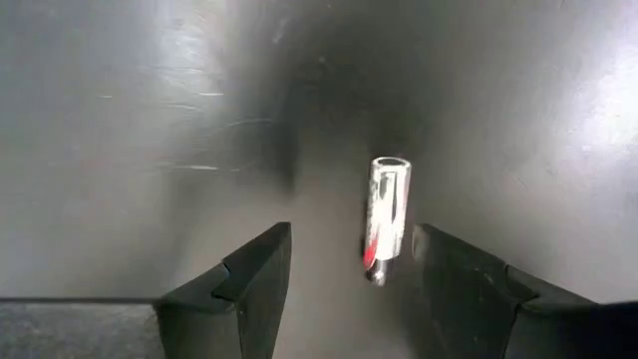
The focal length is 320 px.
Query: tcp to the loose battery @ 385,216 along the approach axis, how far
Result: ~22 millimetres
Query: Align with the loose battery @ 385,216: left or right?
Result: right
